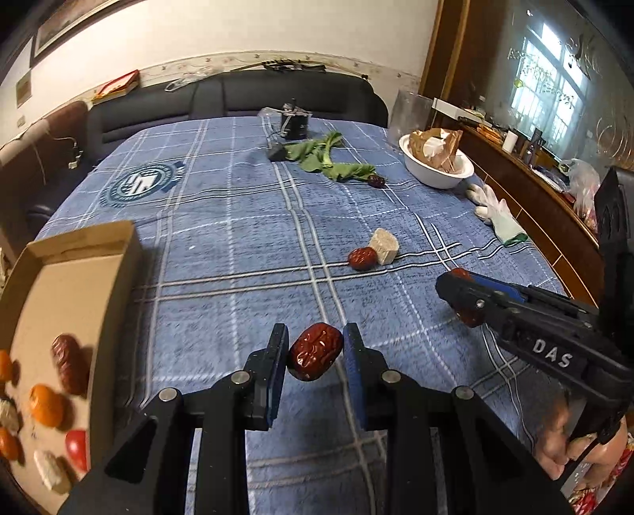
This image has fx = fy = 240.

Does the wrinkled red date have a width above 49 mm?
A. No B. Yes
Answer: A.
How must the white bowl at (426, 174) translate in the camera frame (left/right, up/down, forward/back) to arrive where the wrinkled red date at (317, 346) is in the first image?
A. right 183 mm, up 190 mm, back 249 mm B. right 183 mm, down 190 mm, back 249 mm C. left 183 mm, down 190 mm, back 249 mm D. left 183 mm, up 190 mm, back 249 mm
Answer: C.
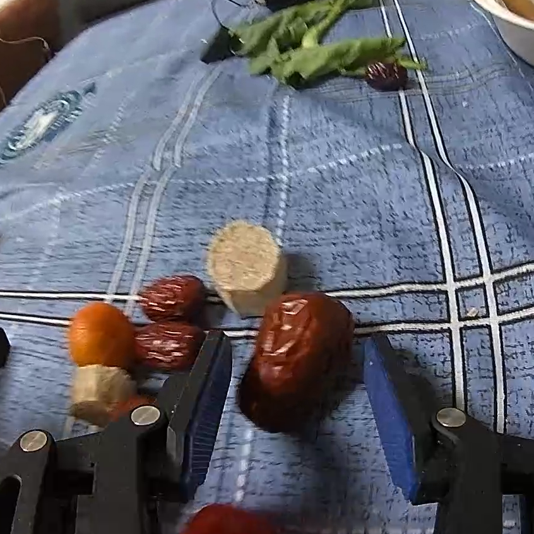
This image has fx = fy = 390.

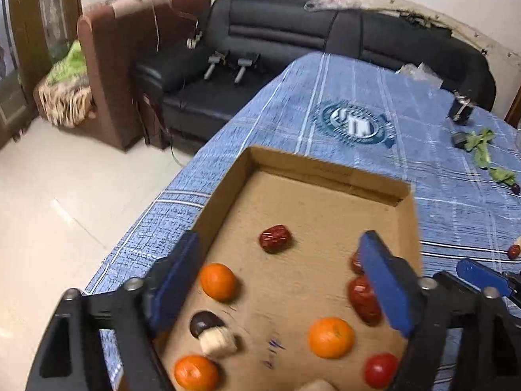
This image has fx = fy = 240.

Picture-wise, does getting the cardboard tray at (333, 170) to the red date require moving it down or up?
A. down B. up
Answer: A.
